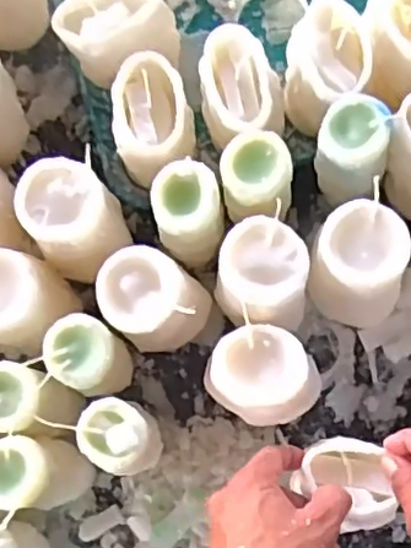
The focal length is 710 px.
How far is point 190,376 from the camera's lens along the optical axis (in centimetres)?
59.7

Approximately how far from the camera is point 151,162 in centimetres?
54.5

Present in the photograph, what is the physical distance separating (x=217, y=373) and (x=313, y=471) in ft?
0.313

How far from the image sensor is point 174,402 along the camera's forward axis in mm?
591

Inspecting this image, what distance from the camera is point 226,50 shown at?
54.7cm

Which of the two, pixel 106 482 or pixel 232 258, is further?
pixel 106 482

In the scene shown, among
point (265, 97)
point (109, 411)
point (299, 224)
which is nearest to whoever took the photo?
point (109, 411)

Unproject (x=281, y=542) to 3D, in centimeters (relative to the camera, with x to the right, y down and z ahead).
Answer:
(4.5, 15.7, 39.6)

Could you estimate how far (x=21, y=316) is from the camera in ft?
1.728

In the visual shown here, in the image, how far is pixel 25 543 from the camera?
50.3 cm

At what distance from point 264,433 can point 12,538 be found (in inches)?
8.47

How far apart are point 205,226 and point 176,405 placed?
0.157 metres

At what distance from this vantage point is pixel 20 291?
0.518 m

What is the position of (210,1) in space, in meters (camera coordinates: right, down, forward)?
(0.005, -0.230, 0.659)

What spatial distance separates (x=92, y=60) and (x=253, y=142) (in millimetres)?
147

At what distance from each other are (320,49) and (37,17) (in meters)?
0.238

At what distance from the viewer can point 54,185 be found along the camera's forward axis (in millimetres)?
531

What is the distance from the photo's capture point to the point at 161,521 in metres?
0.556

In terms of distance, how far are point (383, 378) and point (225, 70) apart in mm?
268

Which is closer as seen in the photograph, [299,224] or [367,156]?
[367,156]

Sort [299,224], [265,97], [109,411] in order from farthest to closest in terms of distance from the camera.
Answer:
[299,224], [265,97], [109,411]

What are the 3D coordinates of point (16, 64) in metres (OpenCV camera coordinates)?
(-0.165, -0.179, 0.668)

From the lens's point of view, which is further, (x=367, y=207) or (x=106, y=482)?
(x=106, y=482)
